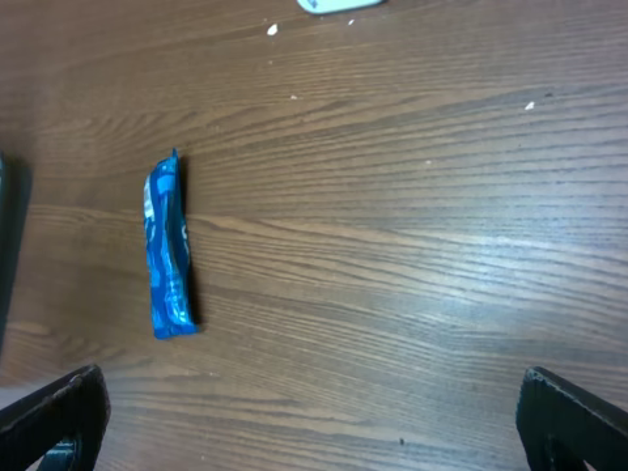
I want to know how far the packet located at (168, 249) is from the camera. (Unit: m) Answer: 0.432 m.
For this image, is the camera closer to pixel (73, 445) or not, when compared with pixel (132, 284)? Yes or no? Answer: Yes.
Measure the straight-line distance from the packet located at (168, 249) to pixel (73, 445). (Unit: m) Answer: 0.365 m.
